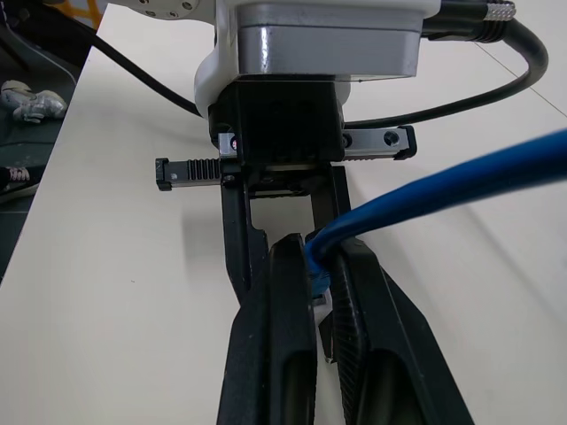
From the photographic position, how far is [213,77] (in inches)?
4.71

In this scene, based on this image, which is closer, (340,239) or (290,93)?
(340,239)

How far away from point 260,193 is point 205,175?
26mm

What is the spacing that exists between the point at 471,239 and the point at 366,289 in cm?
15.8

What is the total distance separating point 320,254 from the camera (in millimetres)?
81

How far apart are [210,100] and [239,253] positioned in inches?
2.30

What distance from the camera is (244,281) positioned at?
120mm

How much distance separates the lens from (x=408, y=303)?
0.07 meters

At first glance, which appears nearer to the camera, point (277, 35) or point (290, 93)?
point (277, 35)

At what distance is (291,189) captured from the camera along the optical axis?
15.1 cm

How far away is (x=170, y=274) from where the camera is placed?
166 mm

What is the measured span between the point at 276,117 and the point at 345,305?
0.07 m

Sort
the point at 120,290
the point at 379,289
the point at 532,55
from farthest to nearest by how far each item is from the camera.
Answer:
the point at 120,290
the point at 532,55
the point at 379,289

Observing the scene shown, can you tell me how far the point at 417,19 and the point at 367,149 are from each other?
0.06 meters

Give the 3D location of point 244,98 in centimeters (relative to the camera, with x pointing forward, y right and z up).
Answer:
(11.8, -1.2, 3.9)

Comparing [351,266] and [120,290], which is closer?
[351,266]

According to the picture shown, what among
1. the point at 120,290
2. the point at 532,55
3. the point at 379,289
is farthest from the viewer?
the point at 120,290

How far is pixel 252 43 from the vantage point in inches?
2.85

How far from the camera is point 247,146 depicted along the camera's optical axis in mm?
118

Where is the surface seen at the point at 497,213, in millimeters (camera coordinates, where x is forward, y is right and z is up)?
(210, 132, 0)

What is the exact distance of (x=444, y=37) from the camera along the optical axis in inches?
3.57

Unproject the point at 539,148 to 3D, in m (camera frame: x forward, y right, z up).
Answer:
(0.048, 0.036, 0.009)
